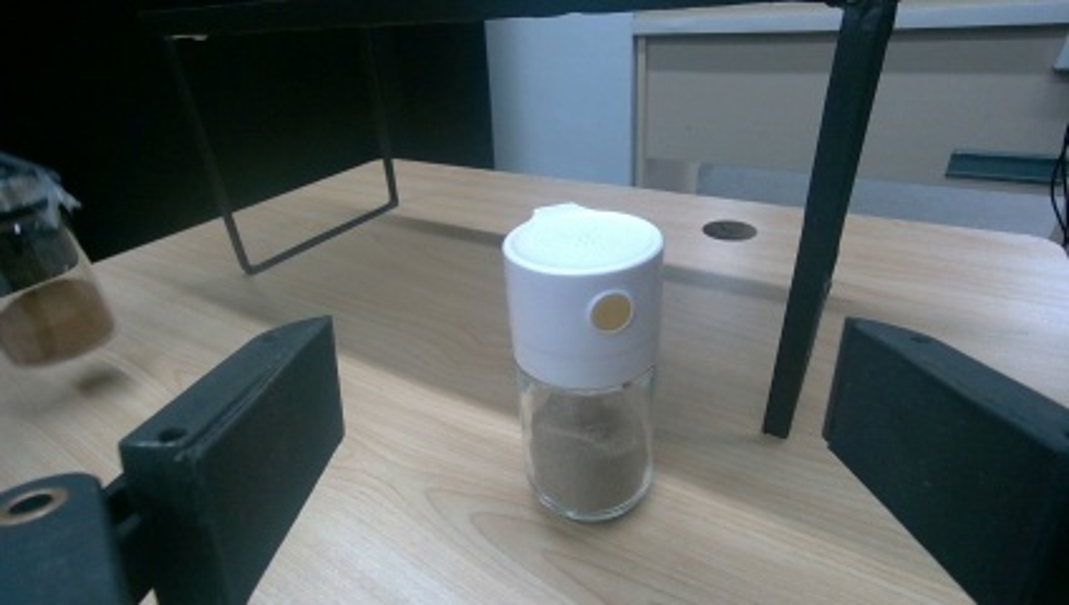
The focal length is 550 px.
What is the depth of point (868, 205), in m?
1.646
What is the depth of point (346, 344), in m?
0.433
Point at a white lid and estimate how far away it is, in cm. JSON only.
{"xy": [581, 250], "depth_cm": 21.3}
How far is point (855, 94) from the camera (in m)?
0.217
